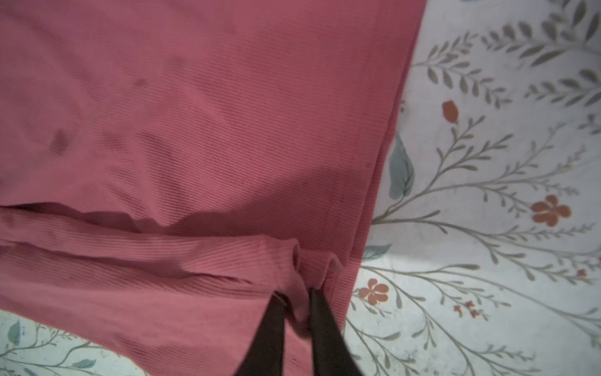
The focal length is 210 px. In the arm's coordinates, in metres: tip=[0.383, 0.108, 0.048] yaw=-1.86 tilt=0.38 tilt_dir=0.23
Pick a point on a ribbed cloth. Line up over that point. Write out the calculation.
Ribbed cloth: at (197, 124)
Going straight down, the gripper lands at: (296, 302)
Gap right in the picture: about -0.057 m
Gap up in the picture: about 0.076 m
Picture right, in the arm's axes = (cos(yaw), sin(yaw)) = (cos(-1.86), sin(-1.86)) = (-0.285, -0.958)
Picture up, in the arm's axes = (-sin(yaw), cos(yaw)) = (0.958, -0.285)
Move = gap right * picture right + gap up * picture up = -0.057 * (-0.285, -0.958) + 0.076 * (0.958, -0.285) = (0.089, 0.033) m
New position = tip + move = (0.383, 0.108) + (0.089, 0.033) = (0.472, 0.141) m
Distance to move = sqrt(0.089^2 + 0.033^2) = 0.095 m
Lined up before moving (within 0.02 m)? 0.095 >= 0.02, so no
